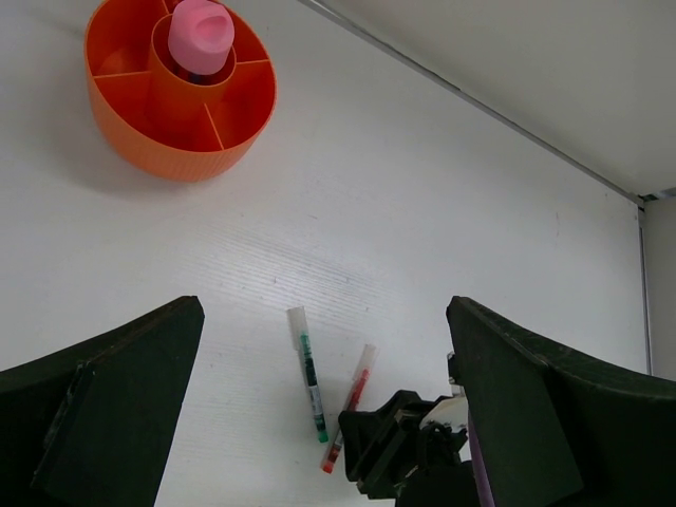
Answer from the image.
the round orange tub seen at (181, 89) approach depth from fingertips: 8.4 in
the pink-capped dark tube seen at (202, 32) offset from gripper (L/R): left by 3.5 in
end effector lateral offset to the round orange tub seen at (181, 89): left by 4.5 in
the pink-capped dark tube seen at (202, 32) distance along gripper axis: 8.4 in
